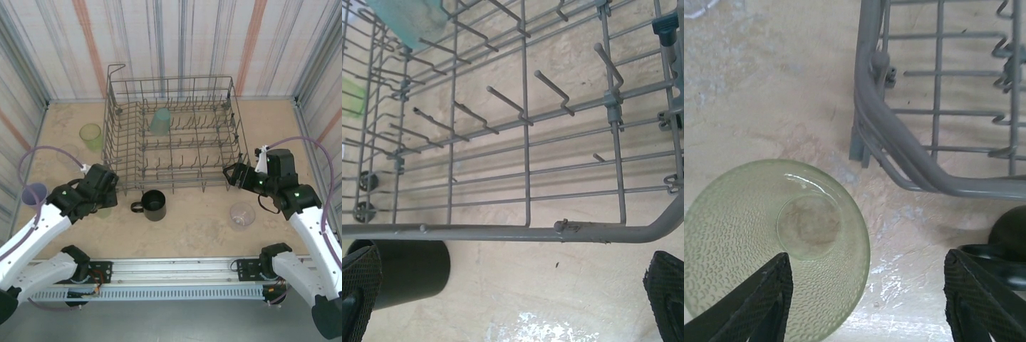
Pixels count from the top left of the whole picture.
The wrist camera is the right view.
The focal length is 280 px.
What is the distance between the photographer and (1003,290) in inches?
2.54

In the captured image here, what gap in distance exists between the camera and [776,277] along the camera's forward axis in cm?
8.5

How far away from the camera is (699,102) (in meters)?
0.233

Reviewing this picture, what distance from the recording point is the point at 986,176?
0.235 m

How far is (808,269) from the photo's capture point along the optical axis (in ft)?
0.688

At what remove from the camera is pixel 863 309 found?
0.728 ft

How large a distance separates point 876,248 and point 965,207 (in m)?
0.083

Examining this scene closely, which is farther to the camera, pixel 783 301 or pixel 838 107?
pixel 838 107

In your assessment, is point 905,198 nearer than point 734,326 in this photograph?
No

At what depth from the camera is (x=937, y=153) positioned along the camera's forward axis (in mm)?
236

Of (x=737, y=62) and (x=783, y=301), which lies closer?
(x=783, y=301)

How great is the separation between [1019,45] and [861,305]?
267mm

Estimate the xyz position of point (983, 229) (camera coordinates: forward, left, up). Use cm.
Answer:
(23.1, -10.9, -5.0)

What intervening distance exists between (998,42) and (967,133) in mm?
91

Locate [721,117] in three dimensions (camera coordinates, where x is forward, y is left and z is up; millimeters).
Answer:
(233, 111, 44)

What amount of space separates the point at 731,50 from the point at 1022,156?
0.881 feet

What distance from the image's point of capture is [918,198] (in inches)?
9.11
